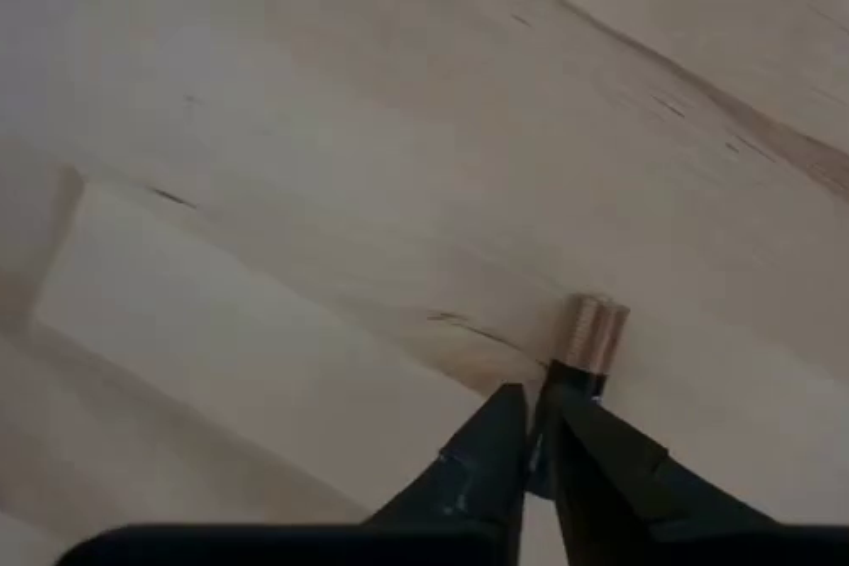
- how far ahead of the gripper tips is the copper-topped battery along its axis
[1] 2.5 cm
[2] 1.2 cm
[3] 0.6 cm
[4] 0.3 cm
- 1
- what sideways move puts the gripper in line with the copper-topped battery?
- 1.4 cm right
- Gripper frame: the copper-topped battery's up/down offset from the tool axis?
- 0.6 cm up
